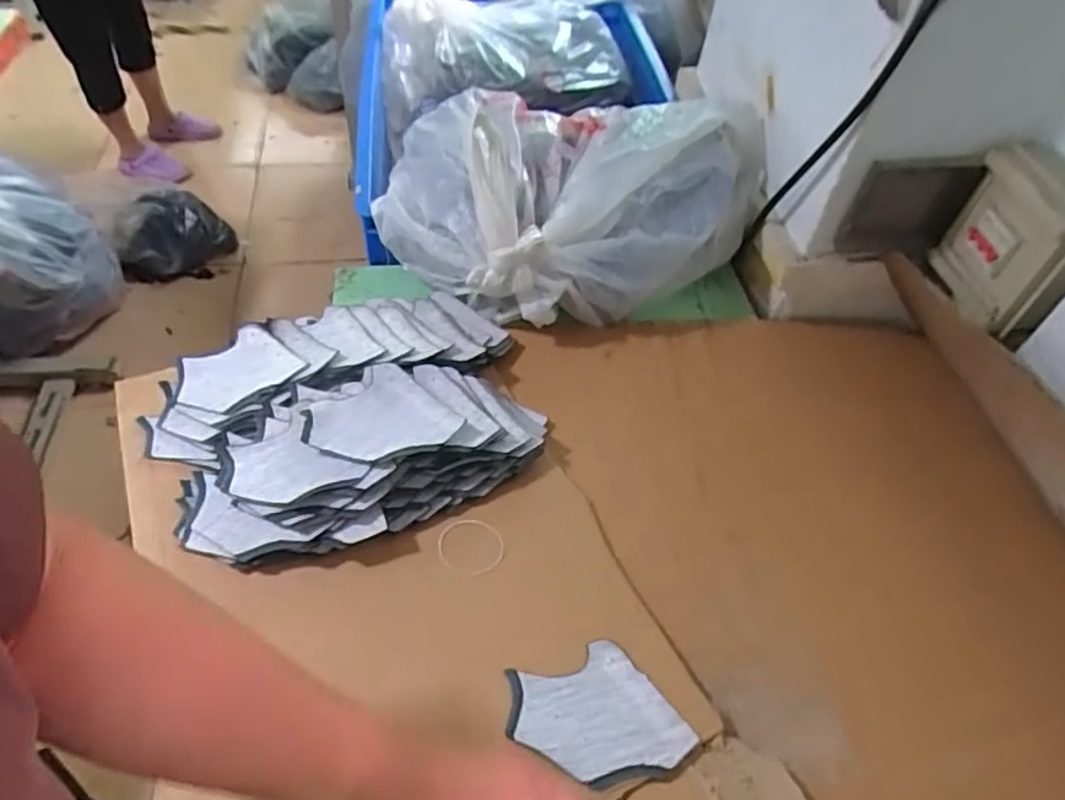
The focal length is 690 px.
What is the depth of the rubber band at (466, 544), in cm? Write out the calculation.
Edges: (436, 547), (505, 547)
Real size ~ 6.3 cm
Size in the image = 505 - 436 = 69 px
Depth = focal length * real size / size in the image = 690 * 6.3 / 69 = 63.0 cm
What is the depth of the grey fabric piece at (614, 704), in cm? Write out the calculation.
Edges: (507, 736), (699, 737)
Real size ~ 14.7 cm
Size in the image = sqrt((699 - 507)**2 + (737 - 736)**2) = 192 px
Depth = focal length * real size / size in the image = 690 * 14.7 / 192 = 52.8 cm
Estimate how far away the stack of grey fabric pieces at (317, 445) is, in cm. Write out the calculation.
Edges: (145, 454), (513, 341)
Real size ~ 39.6 cm
Size in the image = sqrt((513 - 145)**2 + (454 - 341)**2) = 385 px
Depth = focal length * real size / size in the image = 690 * 39.6 / 385 = 71.0 cm
